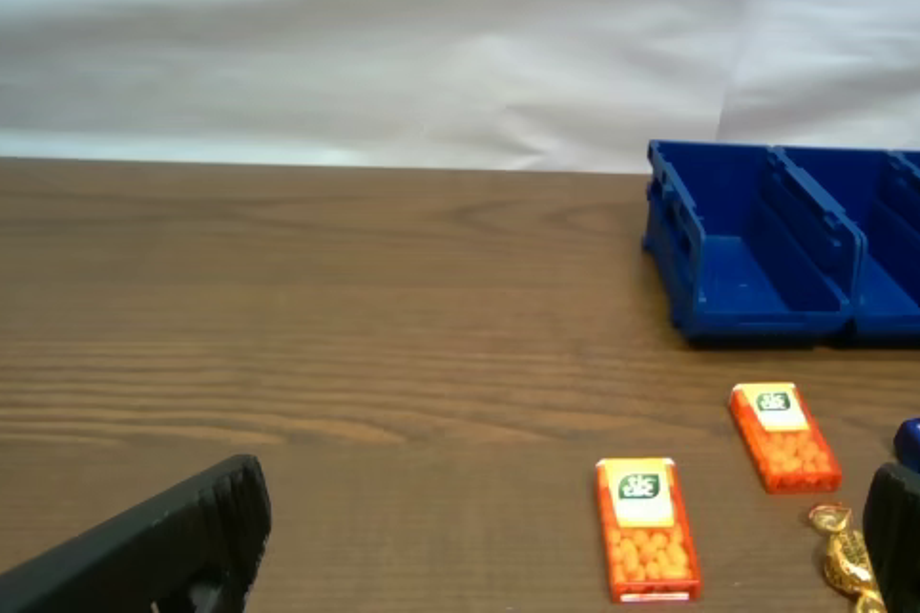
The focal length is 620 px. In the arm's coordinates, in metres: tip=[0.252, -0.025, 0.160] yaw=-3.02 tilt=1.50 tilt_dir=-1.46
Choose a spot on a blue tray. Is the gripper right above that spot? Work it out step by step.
Blue tray: pixel (815, 241)
Going straight down, the gripper lands: below the image
Gap right in the image ≈ 0.158 m
Gap up in the image ≈ 0.295 m
Image right, in the arm's axes = (cos(yaw), sin(yaw)) = (cos(-3.02), sin(-3.02)) = (-0.993, -0.121)
Image up, in the arm's axes = (-sin(yaw), cos(yaw)) = (0.121, -0.993)
Move = gap right × image right + gap up × image up = 0.158 × (-0.993, -0.121) + 0.295 × (0.121, -0.993) = (-0.121, -0.312) m
Goal = tip + move = (0.252, -0.025) + (-0.121, -0.312) = (0.131, -0.337) m
Distance to move = √((-0.121)² + (-0.312)²) = 0.335 m
Lined up (within 0.02 m)? 0.335 ≥ 0.02, so no
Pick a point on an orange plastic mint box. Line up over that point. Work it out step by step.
Orange plastic mint box: pixel (649, 545)
Going straight down, the gripper lands: below the image
Gap right in the image ≈ 0.045 m
Gap up in the image ≈ 0.104 m
Image right, in the arm's axes = (cos(yaw), sin(yaw)) = (cos(-3.02), sin(-3.02)) = (-0.993, -0.121)
Image up, in the arm's axes = (-sin(yaw), cos(yaw)) = (0.121, -0.993)
Move = gap right × image right + gap up × image up = 0.045 × (-0.993, -0.121) + 0.104 × (0.121, -0.993) = (-0.032, -0.109) m
Goal = tip + move = (0.252, -0.025) + (-0.032, -0.109) = (0.220, -0.134) m
Distance to move = √((-0.032)² + (-0.109)²) = 0.114 m
Lined up to begin with (within 0.02 m)? 0.114 ≥ 0.02, so no
